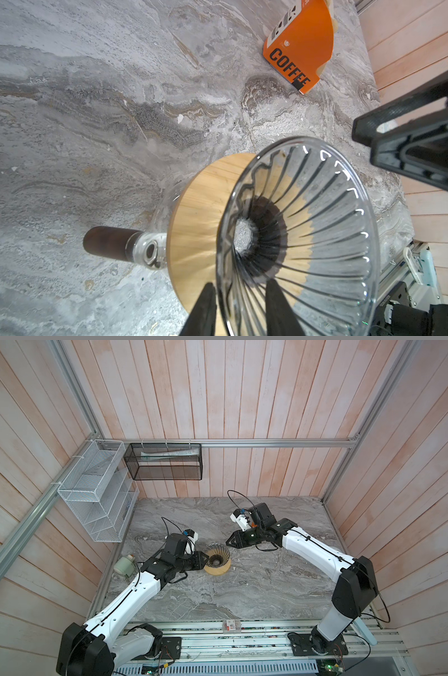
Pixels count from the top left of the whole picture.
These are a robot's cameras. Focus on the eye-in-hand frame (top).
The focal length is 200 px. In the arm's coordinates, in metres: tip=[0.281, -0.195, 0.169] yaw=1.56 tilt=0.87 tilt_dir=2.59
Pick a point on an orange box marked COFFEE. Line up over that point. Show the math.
Orange box marked COFFEE: at (298, 47)
Spot straight below the gripper: (206, 278)
Error right in the image ≈ 0.174 m
Error up in the image ≈ 0.297 m
Image right, in the arm's axes = (cos(yaw), sin(yaw)) = (cos(1.56), sin(1.56)) = (0.011, 1.000)
Image up, in the arm's axes = (-sin(yaw), cos(yaw)) = (-1.000, 0.011)
Move = error right × image right + error up × image up = 0.174 × (0.011, 1.000) + 0.297 × (-1.000, 0.011) = (-0.295, 0.177) m
Target = tip + move = (0.281, -0.195) + (-0.295, 0.177) = (-0.014, -0.018) m
Length of the move = √((-0.295)² + 0.177²) = 0.344 m
Already lined up (within 0.02 m)? 0.344 ≥ 0.02, so no
